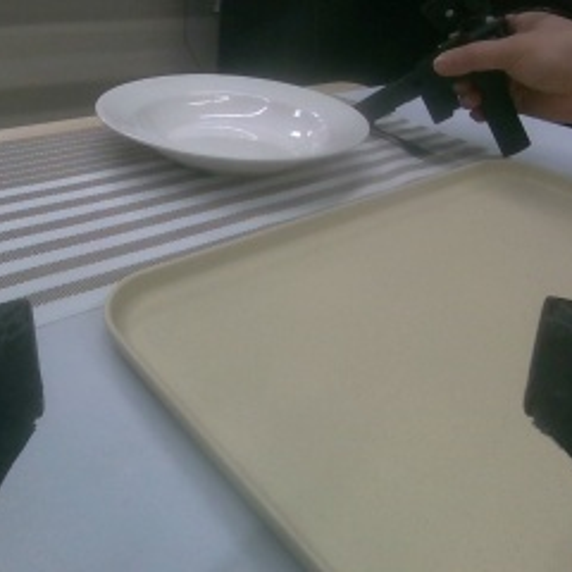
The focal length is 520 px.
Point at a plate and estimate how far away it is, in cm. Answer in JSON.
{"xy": [229, 113], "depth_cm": 47.3}
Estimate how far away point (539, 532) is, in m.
0.166
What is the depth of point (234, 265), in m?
0.281
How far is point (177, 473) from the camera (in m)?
0.177
